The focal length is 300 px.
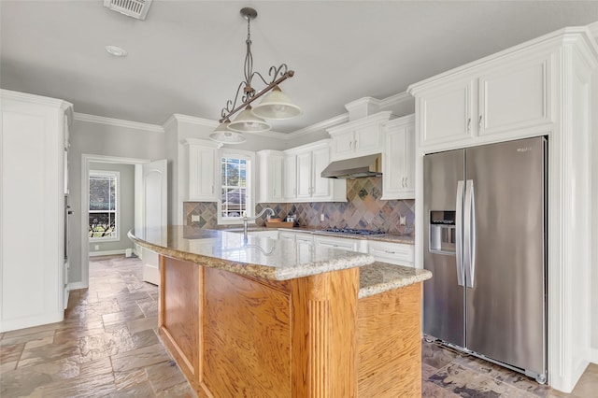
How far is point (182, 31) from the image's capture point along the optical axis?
2.55 meters

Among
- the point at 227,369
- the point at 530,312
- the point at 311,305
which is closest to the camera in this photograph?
the point at 311,305

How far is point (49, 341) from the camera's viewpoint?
2.87 metres

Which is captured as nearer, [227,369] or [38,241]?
[227,369]

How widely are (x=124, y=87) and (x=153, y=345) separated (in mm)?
2980

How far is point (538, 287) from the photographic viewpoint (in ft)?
7.02

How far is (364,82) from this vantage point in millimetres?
3594

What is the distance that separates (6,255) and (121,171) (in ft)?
17.0

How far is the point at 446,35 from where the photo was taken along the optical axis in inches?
103

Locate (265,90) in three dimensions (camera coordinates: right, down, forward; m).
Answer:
(-0.23, -0.75, 2.11)

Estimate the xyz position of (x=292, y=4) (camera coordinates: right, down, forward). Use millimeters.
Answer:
(-44, -1405, 2189)

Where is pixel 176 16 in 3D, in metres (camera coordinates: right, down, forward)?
(-0.95, -1.41, 2.35)

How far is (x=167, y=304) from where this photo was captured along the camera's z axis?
277 centimetres

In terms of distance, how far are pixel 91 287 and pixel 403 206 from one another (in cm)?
486

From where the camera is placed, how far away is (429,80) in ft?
9.16

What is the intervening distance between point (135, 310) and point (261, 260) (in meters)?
3.39

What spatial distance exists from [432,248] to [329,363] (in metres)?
2.13

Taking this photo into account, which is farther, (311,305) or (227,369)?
(227,369)

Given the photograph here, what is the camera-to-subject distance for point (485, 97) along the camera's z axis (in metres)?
2.44

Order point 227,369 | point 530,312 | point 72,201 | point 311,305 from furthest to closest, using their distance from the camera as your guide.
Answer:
point 72,201 > point 530,312 > point 227,369 > point 311,305

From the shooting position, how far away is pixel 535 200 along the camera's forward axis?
2.16 metres

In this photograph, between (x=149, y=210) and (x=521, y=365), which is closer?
(x=521, y=365)

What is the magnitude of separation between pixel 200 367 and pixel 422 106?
9.32ft
